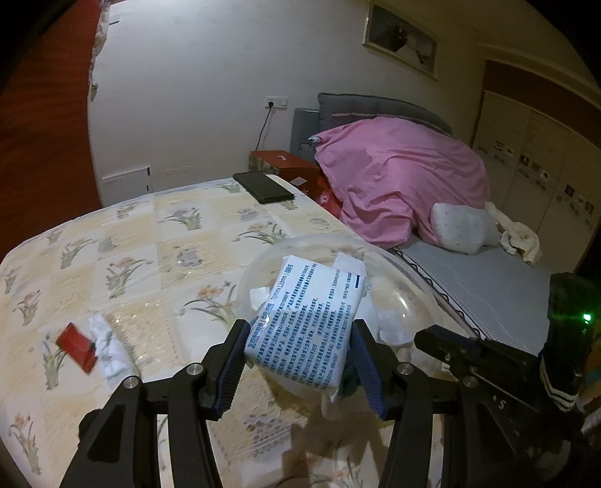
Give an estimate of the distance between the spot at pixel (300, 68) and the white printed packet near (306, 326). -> 75.4 inches
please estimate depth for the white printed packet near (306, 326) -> 4.4 inches
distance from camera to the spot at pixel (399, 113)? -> 61.8 inches
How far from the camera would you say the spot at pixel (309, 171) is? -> 53.4 inches
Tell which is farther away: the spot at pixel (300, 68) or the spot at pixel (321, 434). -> the spot at pixel (300, 68)
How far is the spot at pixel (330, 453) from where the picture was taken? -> 5.7 inches
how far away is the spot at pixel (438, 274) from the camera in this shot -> 35.1 inches
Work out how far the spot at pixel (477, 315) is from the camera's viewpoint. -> 28.7 inches
